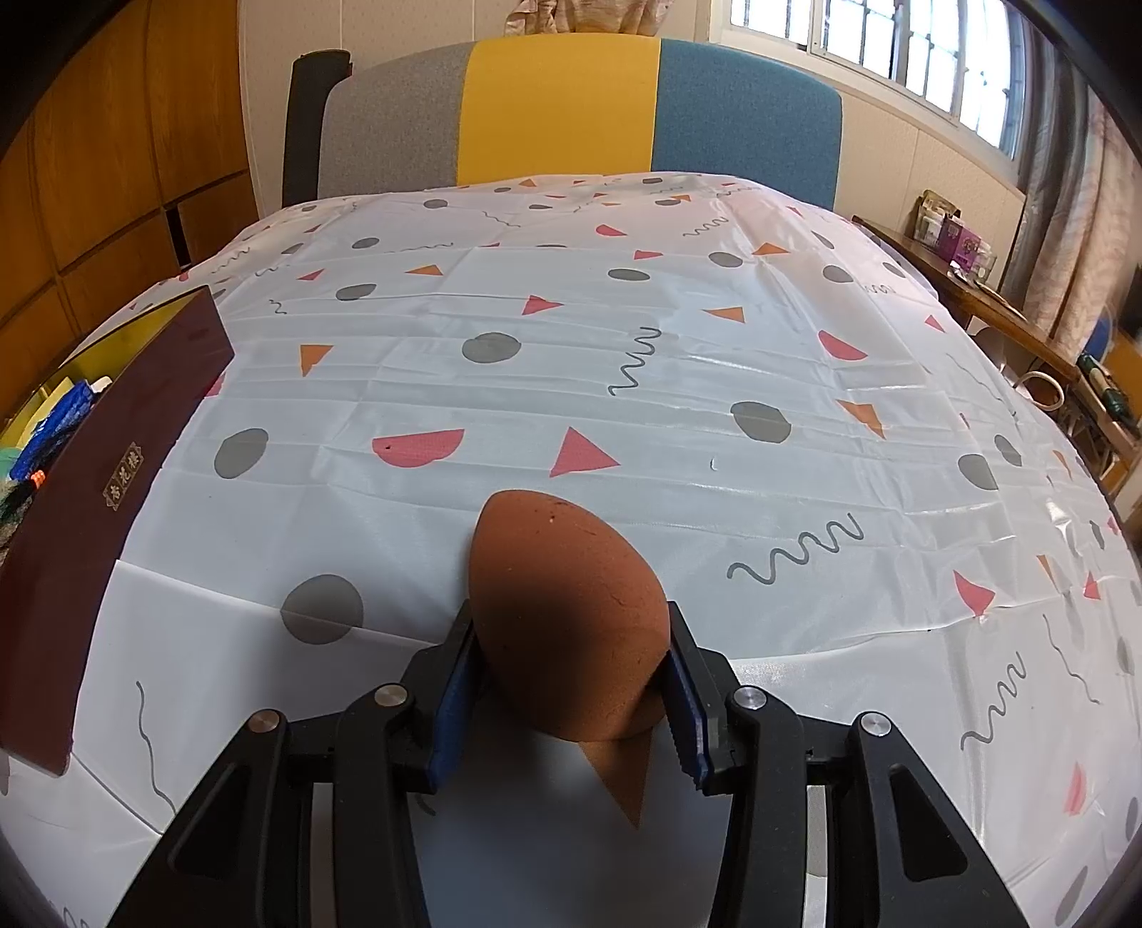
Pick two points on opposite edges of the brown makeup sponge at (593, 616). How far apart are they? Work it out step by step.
Actual span ≈ 4.6 cm
Edges: (472, 616), (669, 616)
Span in pixels = 669 - 472 = 197 px
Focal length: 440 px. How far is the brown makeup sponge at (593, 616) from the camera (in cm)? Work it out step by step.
Depth = focal length × actual span / span in pixels = 440 × 4.6 / 197 = 10.3 cm
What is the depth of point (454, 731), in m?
0.077
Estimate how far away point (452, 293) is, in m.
0.263
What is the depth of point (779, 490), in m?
0.163
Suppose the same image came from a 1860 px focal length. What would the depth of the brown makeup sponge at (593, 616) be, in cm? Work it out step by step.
Depth = focal length × actual span / span in pixels = 1860 × 4.6 / 197 = 43.4 cm
